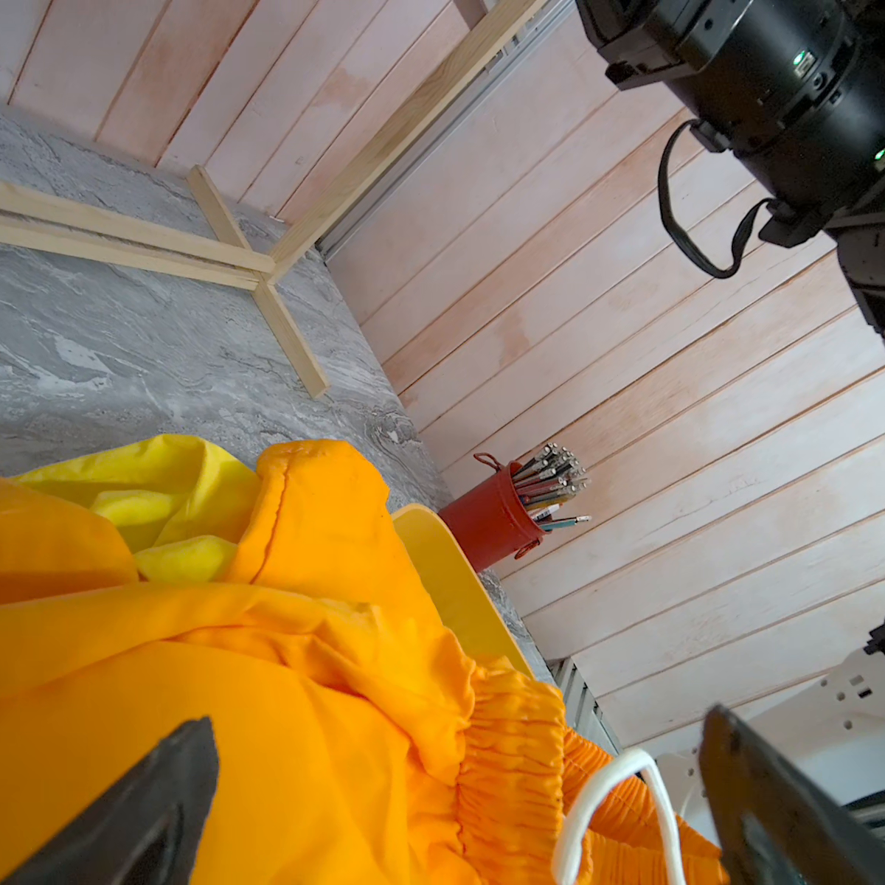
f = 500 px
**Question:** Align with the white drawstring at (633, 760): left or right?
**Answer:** Hmm, right.

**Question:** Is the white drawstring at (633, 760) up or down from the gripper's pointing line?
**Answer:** It's down.

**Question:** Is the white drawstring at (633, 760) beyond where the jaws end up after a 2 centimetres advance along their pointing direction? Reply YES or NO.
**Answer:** YES

